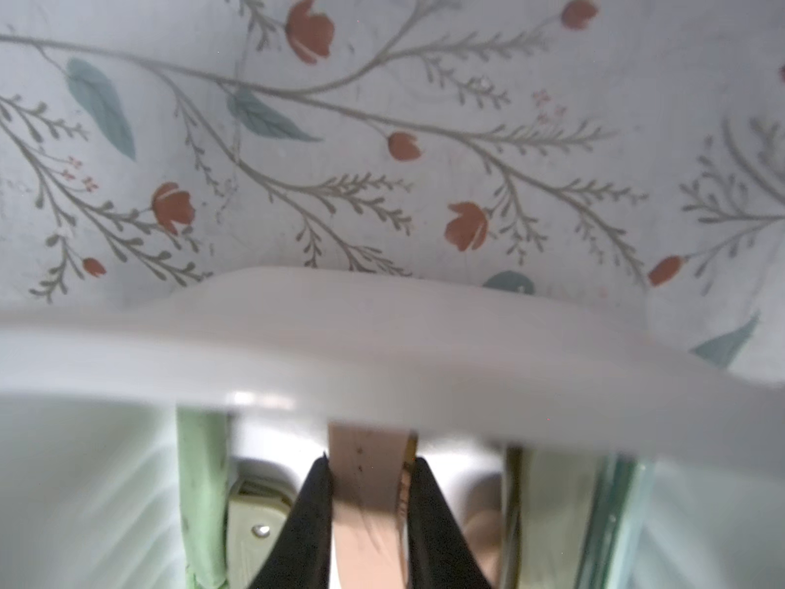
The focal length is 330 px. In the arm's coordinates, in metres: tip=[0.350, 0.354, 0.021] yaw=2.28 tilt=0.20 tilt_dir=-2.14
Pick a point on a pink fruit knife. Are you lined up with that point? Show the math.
Pink fruit knife: at (364, 480)
Where the gripper would land: (376, 477)
Offset right in the image ≈ -0.003 m
Offset up in the image ≈ 0.008 m
Image right, in the arm's axes = (cos(yaw), sin(yaw)) = (cos(2.28), sin(2.28)) = (-0.651, 0.759)
Image up, in the arm's axes = (-sin(yaw), cos(yaw)) = (-0.759, -0.651)
Move = offset right × image right + offset up × image up = -0.003 × (-0.651, 0.759) + 0.008 × (-0.759, -0.651) = (-0.004, -0.007) m
Goal = tip + move = (0.350, 0.354) + (-0.004, -0.007) = (0.346, 0.347) m
Length of the move = √((-0.004)² + (-0.007)²) = 0.008 m
Lined up (within 0.02 m)? 0.008 < 0.02, so yes
